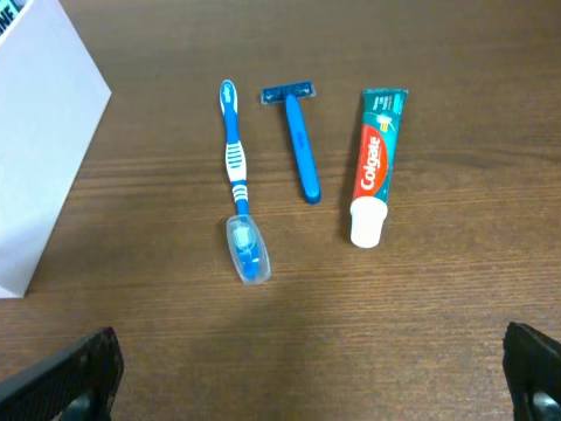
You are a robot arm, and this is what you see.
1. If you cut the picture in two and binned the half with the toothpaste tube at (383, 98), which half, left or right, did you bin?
right
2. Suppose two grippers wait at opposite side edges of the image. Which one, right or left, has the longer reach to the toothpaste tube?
left
